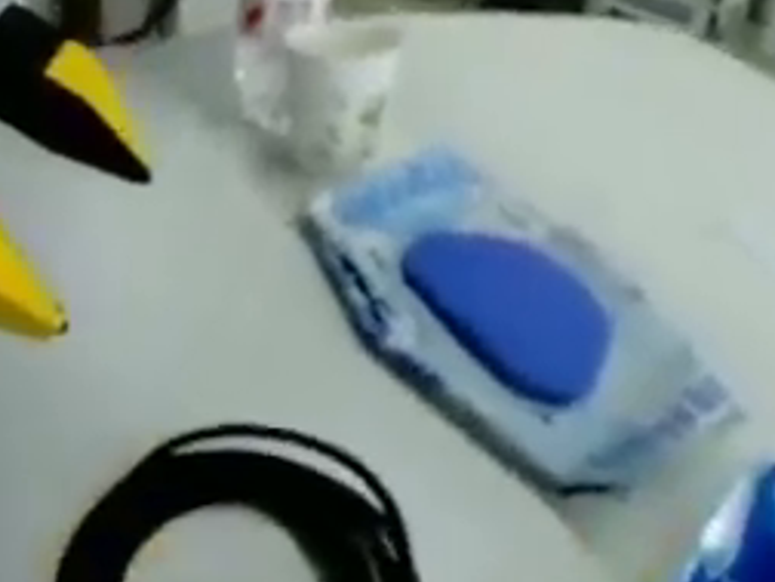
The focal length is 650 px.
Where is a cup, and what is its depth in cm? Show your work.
Location: (339, 81)
Edge pixels: (287, 98), (389, 98)
Span in the image = 389 - 287 = 102 px
True span ≈ 5.5 cm
Distance from the camera = focal length * true span / span in the image = 650 * 5.5 / 102 = 35.0 cm
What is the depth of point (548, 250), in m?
0.32
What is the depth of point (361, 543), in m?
0.19
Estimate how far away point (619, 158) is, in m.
0.45
